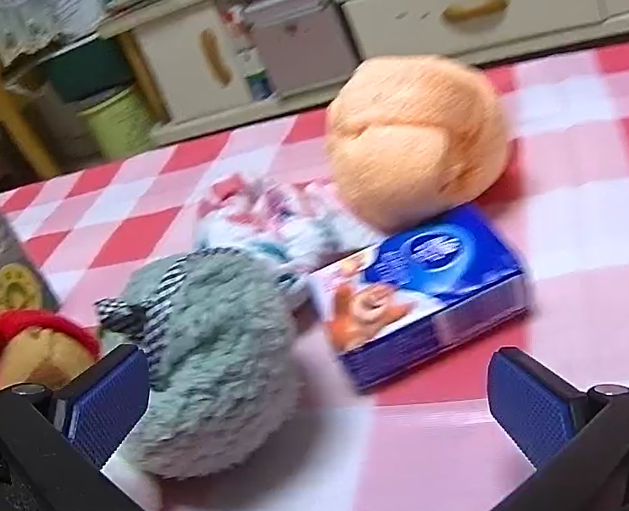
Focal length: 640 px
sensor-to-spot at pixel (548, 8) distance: 107.9 cm
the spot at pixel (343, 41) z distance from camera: 119.4 cm
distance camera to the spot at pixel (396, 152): 23.3 cm
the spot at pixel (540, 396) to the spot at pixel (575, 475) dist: 4.0 cm
